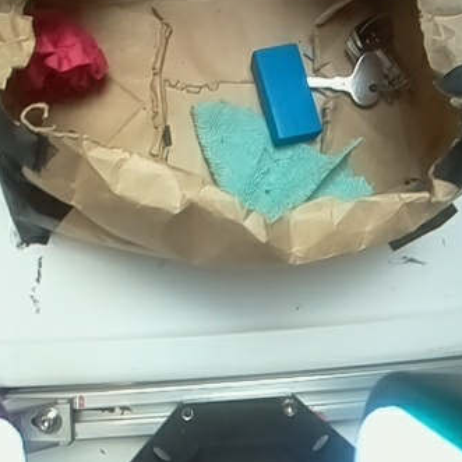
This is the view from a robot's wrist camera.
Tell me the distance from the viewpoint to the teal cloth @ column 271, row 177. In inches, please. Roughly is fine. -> 11
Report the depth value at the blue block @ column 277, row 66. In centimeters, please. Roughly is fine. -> 29
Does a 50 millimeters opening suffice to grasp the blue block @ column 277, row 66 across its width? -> Yep.
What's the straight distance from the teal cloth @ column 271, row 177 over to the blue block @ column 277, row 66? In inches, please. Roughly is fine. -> 3
